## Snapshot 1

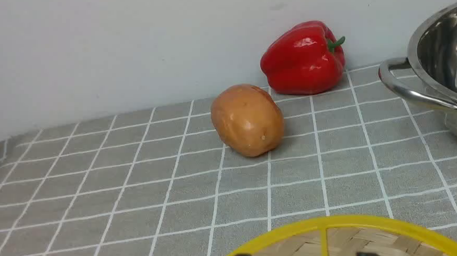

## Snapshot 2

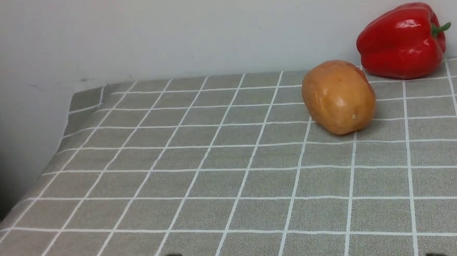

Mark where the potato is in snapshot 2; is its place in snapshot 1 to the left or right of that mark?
left

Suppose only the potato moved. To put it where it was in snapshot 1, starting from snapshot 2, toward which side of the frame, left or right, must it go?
left

